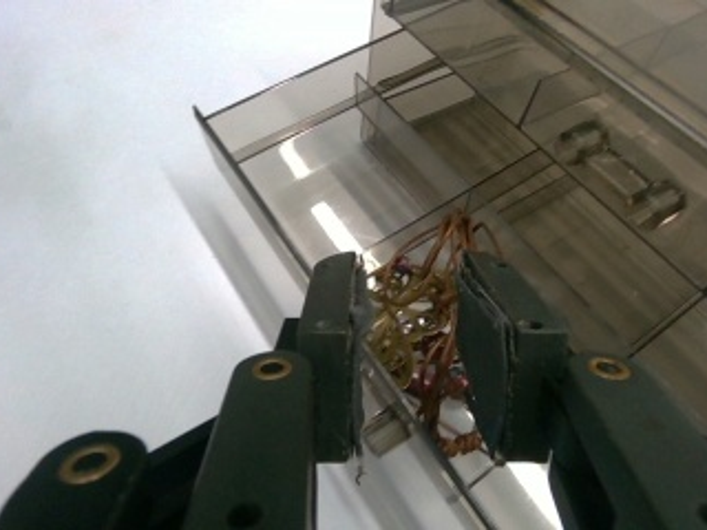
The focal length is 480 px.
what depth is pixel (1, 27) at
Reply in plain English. Roughly 288 mm.
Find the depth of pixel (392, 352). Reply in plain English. I'd estimate 145 mm.
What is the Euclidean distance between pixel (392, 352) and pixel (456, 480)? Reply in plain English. About 54 mm.
